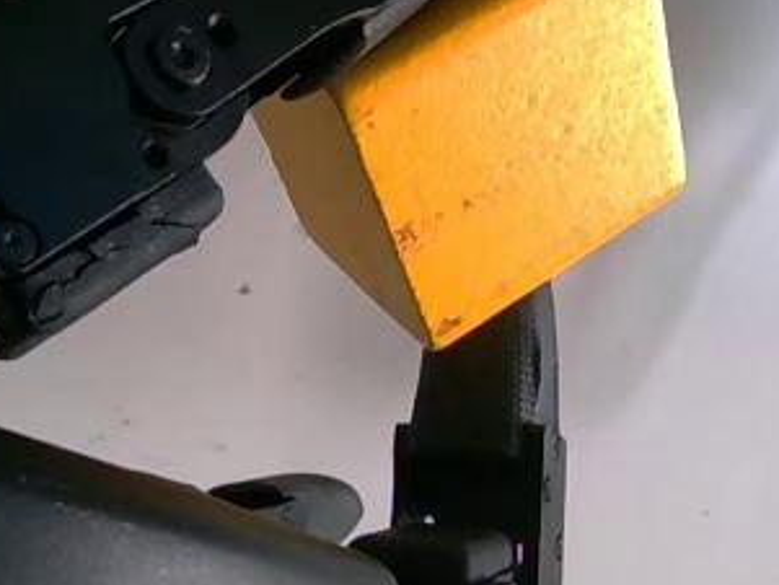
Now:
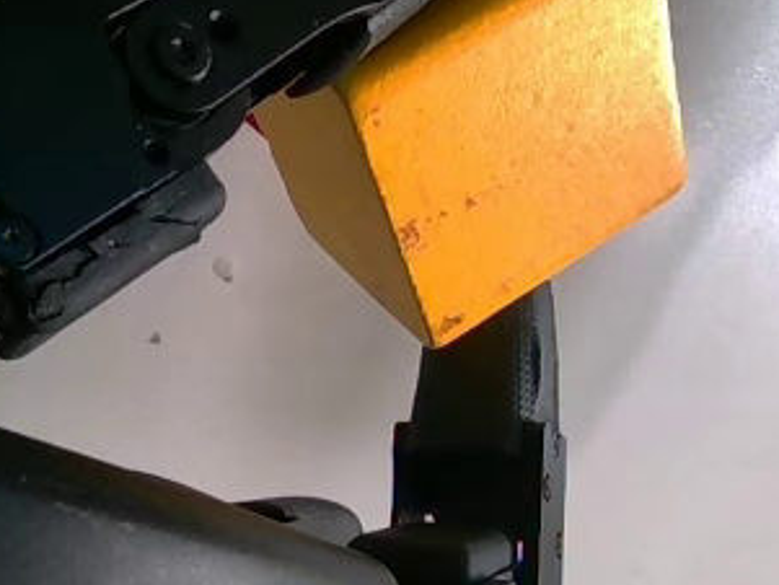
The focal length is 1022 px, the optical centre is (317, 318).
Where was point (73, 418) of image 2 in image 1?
[171, 363]
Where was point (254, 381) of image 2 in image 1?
[335, 329]
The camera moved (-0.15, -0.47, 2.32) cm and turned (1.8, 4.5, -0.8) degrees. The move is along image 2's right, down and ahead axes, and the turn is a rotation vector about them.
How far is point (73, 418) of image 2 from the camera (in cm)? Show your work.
Match in image 1: (171, 363)
Lens distortion: small
With the camera's turn undone = (171, 363) rotated by (-1.8, -4.5, 0.8) degrees = (87, 393)
Disparity in y = 393 − 418 = -25 px
Pixels from centre = 393 − 318 = 75 px
Depth = (focal length × move down − pixels from centre × move ahead) / disparity = (1022 × (-0.47) − 75 × 2.32) / (-25) = (-480.34 − 174) / (-25) = -654.34 / (-25) = 26.2 cm
